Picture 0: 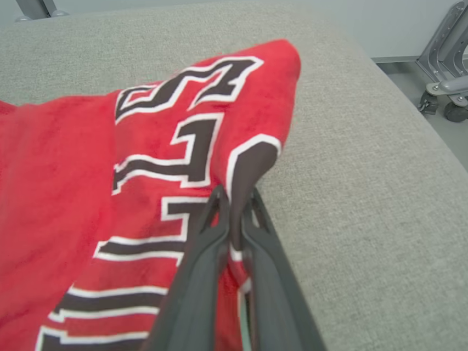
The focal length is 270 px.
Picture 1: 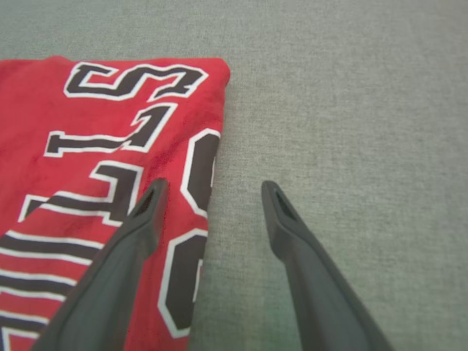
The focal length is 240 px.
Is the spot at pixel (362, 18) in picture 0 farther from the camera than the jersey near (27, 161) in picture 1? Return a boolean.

True

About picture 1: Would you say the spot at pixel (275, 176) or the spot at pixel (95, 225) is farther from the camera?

The spot at pixel (275, 176).

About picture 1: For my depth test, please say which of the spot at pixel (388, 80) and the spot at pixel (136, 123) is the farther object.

The spot at pixel (388, 80).

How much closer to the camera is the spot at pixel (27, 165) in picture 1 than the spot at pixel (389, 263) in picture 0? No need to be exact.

5 centimeters.

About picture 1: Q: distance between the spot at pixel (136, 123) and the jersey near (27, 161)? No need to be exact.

6 centimeters.

